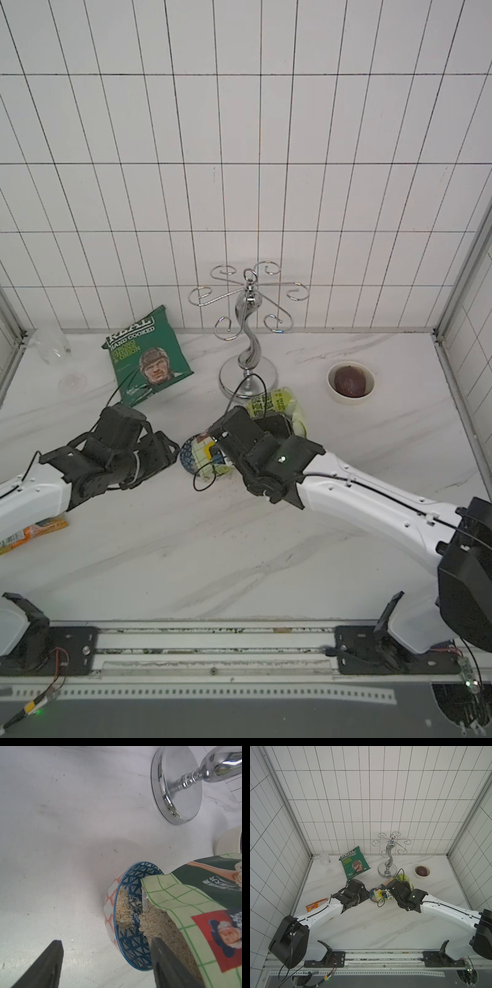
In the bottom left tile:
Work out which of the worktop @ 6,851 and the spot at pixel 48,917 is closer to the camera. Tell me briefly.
Pretty sure it's the worktop @ 6,851.
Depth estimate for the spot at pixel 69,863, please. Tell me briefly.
The depth is 16.5 cm.
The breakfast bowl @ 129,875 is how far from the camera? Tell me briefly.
It's roughly 18.0 cm from the lens.
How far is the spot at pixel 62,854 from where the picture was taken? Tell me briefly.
Approximately 16.0 cm.
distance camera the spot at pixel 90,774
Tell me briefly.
I'd say 18.2 cm.
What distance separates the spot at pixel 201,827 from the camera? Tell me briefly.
39.2 cm, roughly.
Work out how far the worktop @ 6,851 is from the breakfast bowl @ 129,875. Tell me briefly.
The distance is about 14.3 cm.
